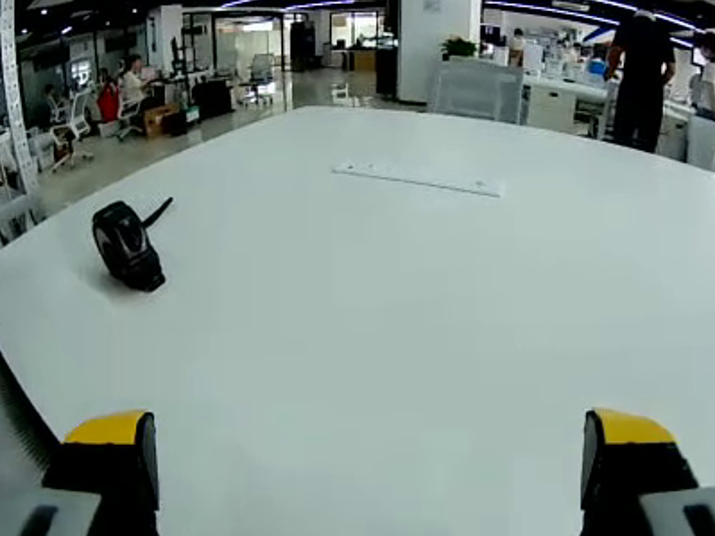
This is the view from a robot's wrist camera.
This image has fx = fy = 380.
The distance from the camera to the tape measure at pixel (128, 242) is 35.2 cm.
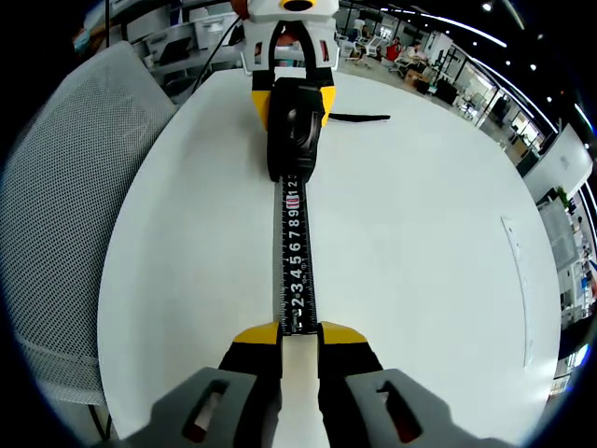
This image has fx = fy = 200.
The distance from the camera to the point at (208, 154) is 19.4 cm.
